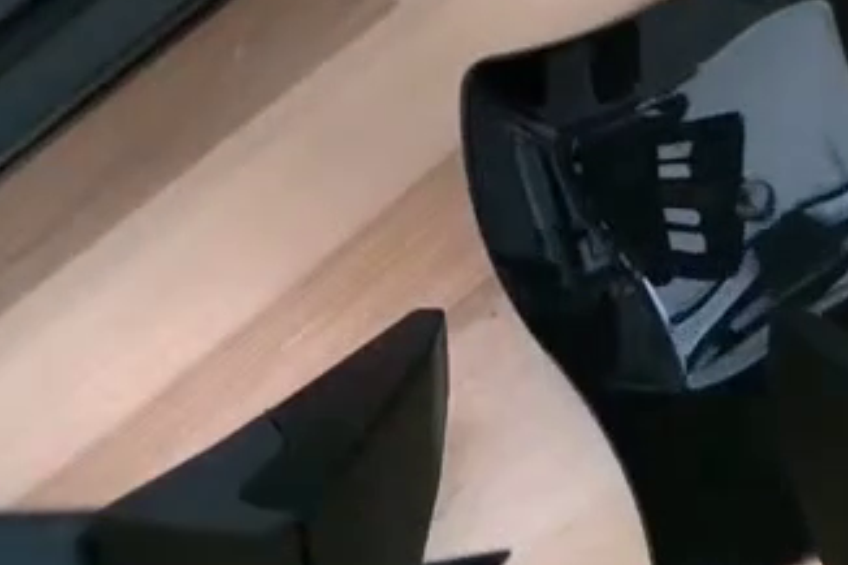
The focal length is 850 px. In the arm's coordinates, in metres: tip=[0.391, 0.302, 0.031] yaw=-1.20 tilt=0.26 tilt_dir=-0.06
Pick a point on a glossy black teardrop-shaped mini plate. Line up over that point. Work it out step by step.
Glossy black teardrop-shaped mini plate: at (823, 141)
Going straight down, the gripper lands at: (611, 347)
Gap right in the picture ≈ 0.028 m
Gap up in the picture ≈ 0.027 m
Picture right, in the arm's axes = (cos(yaw), sin(yaw)) = (cos(-1.20), sin(-1.20)) = (0.362, -0.932)
Picture up, in the arm's axes = (-sin(yaw), cos(yaw)) = (0.932, 0.362)
Move = gap right × picture right + gap up × picture up = 0.028 × (0.362, -0.932) + 0.027 × (0.932, 0.362) = (0.035, -0.016) m
New position = tip + move = (0.391, 0.302) + (0.035, -0.016) = (0.426, 0.286) m
Distance to move = √(0.035² + (-0.016)²) = 0.038 m
Lined up to begin with (within 0.02 m)? 0.038 ≥ 0.02, so no
